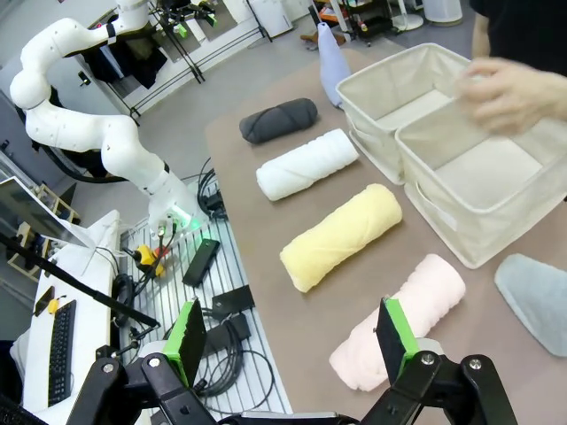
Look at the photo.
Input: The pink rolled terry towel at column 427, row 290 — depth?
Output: About 40 centimetres.
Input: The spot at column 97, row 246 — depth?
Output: About 105 centimetres.
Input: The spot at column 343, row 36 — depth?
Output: About 294 centimetres.
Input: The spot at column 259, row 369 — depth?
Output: About 66 centimetres.
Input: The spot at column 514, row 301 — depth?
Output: About 37 centimetres.
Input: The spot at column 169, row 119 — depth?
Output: About 353 centimetres.
